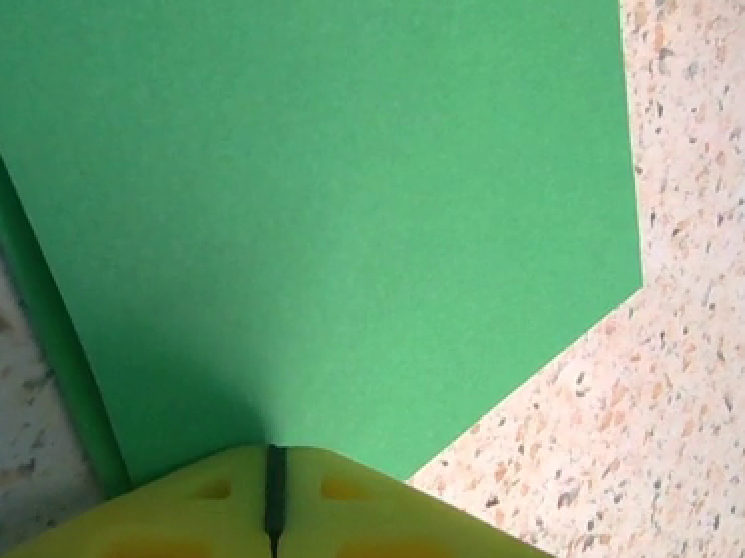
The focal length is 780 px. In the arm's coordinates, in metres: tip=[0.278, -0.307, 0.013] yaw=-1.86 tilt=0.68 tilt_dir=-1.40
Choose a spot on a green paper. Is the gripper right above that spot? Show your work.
Green paper: pixel (280, 11)
Where the gripper would land: (261, 482)
Offset right in the picture ≈ 0.002 m
Offset up in the picture ≈ 0.056 m
Picture right, in the arm's axes = (cos(yaw), sin(yaw)) = (cos(-1.86), sin(-1.86)) = (-0.285, -0.958)
Picture up, in the arm's axes = (-sin(yaw), cos(yaw)) = (0.958, -0.285)
Move = offset right × picture right + offset up × picture up = 0.002 × (-0.285, -0.958) + 0.056 × (0.958, -0.285) = (0.053, -0.018) m
Goal = tip + move = (0.278, -0.307) + (0.053, -0.018) = (0.331, -0.325) m
Distance to move = √(0.053² + (-0.018)²) = 0.056 m
Lined up (within 0.02 m)? 0.056 ≥ 0.02, so no
